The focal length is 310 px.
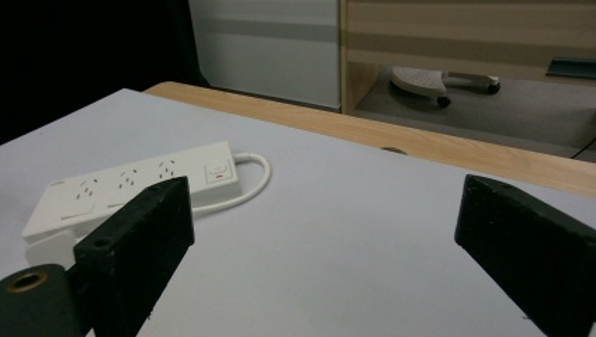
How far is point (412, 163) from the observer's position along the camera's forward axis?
364 mm

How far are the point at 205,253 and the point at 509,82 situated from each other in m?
2.123

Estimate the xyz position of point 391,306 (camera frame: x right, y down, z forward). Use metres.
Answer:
(0.071, 0.105, 0.231)

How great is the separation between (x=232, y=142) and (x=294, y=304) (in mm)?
257

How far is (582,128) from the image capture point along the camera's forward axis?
4.537ft

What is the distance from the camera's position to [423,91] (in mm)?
1666

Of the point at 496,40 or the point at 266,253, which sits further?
the point at 496,40

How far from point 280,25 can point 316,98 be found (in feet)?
1.307

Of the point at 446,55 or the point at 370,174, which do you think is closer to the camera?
the point at 370,174

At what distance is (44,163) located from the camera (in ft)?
1.417

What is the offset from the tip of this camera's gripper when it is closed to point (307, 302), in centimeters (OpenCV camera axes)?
(-0.1, 9.9, 12.7)

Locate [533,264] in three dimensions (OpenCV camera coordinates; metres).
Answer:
(0.055, 0.023, 0.071)

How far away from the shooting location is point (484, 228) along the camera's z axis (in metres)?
0.086

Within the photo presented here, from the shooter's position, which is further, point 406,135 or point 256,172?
point 406,135

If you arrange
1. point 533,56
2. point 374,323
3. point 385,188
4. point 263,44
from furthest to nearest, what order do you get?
1. point 263,44
2. point 533,56
3. point 385,188
4. point 374,323

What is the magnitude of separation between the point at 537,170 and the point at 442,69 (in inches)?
39.62

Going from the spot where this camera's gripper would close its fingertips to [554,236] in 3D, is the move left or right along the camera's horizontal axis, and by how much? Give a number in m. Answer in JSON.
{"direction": "right", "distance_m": 0.047}

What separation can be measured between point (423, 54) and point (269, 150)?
1.078 m

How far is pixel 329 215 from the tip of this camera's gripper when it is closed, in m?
0.202

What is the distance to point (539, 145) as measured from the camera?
131.5 centimetres

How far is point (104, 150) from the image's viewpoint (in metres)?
0.445

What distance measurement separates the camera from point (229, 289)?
254 millimetres

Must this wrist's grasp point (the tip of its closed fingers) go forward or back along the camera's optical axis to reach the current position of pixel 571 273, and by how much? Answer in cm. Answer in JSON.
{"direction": "back", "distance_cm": 5.0}

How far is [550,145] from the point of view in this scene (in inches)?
51.47

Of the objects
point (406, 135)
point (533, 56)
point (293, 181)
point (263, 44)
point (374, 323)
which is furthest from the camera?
point (263, 44)

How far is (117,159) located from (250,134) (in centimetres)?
18.8

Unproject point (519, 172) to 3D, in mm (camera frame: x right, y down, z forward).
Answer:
(264, 5, 361)
